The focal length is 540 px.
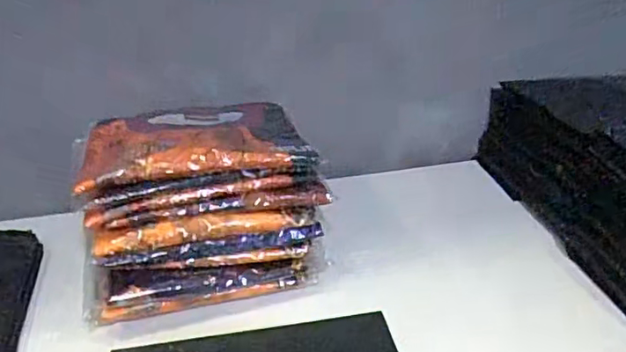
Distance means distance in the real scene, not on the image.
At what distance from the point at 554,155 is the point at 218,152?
16.99 inches

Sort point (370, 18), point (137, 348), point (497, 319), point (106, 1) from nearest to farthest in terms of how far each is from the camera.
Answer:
point (137, 348) → point (497, 319) → point (106, 1) → point (370, 18)

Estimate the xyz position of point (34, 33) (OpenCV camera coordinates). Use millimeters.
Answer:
(-333, -170, 642)

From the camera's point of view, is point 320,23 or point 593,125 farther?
point 320,23

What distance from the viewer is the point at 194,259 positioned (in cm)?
55.2

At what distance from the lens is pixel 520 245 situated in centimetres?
63.8

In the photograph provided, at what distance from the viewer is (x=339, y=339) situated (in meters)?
0.54

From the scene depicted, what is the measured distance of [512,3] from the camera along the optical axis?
2.435 ft

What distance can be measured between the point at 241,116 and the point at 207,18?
0.465ft

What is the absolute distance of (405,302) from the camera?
61.5cm

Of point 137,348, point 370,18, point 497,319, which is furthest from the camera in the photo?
point 370,18

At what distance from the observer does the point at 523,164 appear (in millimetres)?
742

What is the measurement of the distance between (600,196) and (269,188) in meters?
0.38

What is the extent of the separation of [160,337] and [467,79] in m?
0.55

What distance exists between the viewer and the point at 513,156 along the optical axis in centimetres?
75.7

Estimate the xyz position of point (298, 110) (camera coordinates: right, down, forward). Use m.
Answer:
(-0.019, -0.090, 0.739)

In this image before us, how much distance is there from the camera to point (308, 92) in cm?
73.7

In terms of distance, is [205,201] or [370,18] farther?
[370,18]

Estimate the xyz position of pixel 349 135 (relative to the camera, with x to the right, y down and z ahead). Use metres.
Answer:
(0.053, -0.058, 0.773)

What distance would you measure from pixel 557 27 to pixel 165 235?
1.960 feet

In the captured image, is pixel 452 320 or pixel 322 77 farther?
pixel 322 77

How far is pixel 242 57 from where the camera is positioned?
2.319 feet

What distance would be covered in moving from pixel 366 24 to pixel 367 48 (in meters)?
0.03
